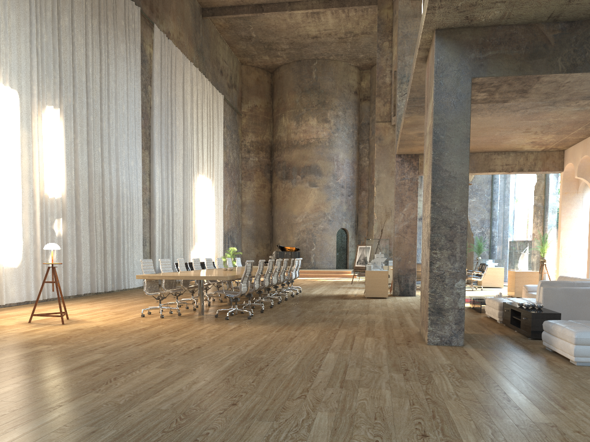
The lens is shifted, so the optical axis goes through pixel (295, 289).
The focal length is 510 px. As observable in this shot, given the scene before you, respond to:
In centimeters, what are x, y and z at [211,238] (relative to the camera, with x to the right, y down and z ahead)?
(-376, -228, 2272)

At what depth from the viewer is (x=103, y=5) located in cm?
1359

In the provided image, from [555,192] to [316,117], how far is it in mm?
12607

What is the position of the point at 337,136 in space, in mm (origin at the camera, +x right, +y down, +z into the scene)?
(2299, -8330, 27486)

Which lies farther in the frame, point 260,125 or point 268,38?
point 260,125

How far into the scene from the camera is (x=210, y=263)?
41.5ft

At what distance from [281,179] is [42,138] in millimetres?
18037

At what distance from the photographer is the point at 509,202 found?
93.2ft

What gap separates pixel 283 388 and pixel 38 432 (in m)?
1.86

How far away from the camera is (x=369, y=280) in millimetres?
13139

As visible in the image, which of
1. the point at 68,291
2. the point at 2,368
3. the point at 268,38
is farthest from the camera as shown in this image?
the point at 268,38

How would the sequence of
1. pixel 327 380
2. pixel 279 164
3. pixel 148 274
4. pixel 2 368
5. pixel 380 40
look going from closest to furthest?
pixel 327 380 → pixel 2 368 → pixel 148 274 → pixel 380 40 → pixel 279 164

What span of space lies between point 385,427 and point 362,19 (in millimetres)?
23171

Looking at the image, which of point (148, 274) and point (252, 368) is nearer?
point (252, 368)

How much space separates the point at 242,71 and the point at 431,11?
24.4m

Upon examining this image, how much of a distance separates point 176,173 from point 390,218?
862 centimetres

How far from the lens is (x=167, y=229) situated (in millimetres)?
18022

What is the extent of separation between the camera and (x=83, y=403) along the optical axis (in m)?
3.80

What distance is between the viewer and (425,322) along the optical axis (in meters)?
6.62

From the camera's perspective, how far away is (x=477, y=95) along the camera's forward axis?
22.2 ft

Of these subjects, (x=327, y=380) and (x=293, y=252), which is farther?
(x=293, y=252)

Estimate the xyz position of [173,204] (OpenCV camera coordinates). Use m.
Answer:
(-4.42, -3.10, 18.36)

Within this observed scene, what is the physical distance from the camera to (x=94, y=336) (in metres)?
6.85
